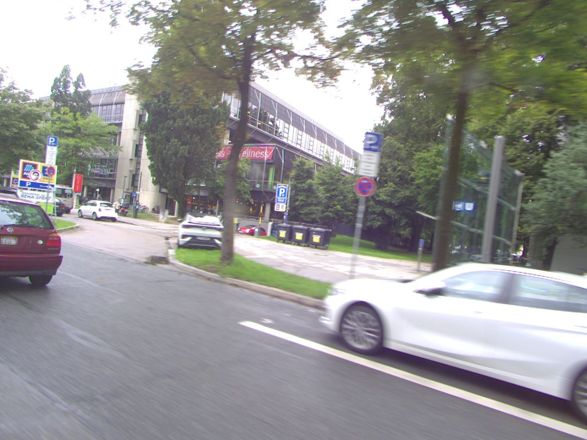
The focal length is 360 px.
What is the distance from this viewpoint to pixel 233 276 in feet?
30.8

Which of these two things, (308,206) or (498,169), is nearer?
(498,169)

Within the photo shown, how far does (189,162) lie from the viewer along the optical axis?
3756 centimetres

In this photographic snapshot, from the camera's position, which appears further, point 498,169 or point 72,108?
point 72,108

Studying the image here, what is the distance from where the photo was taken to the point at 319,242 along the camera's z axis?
23.9 m

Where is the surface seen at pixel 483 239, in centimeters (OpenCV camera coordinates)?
(768, 77, 1420)

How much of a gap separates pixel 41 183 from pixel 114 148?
39.2m

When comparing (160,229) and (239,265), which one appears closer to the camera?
(239,265)

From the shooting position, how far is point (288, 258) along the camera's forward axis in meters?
15.7

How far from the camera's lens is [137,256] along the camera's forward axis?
12.3 metres

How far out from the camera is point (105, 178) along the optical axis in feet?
194

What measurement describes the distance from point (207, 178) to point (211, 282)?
2962cm

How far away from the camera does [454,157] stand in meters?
7.02

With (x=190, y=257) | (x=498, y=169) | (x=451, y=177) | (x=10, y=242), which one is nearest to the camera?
(x=10, y=242)

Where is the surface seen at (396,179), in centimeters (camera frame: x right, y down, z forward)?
(996, -375, 3468)

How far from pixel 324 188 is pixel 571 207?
18.9 m

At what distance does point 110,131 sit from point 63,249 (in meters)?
52.4

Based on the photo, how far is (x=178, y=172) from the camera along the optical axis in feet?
115

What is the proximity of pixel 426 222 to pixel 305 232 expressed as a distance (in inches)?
1211

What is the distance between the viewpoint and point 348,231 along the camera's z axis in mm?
54738

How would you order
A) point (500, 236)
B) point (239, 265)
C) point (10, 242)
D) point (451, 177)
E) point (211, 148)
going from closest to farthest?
point (10, 242), point (451, 177), point (239, 265), point (500, 236), point (211, 148)

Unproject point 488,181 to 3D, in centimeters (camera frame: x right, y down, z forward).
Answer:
(806, -154, 1462)

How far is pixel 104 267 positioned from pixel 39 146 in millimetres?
17551
